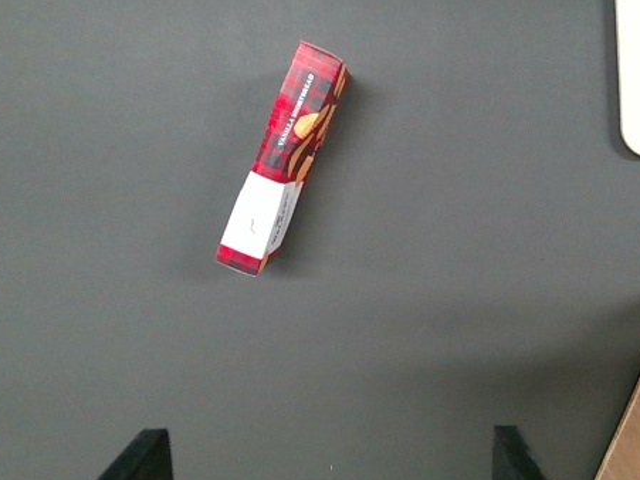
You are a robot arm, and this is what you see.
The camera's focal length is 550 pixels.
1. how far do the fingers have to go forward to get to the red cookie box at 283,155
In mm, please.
Approx. 333 mm.
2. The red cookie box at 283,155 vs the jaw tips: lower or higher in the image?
In the image, the red cookie box at 283,155 appears higher than the jaw tips.
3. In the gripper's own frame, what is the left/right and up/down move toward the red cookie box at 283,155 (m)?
Shift 0.060 m left and 0.084 m up.
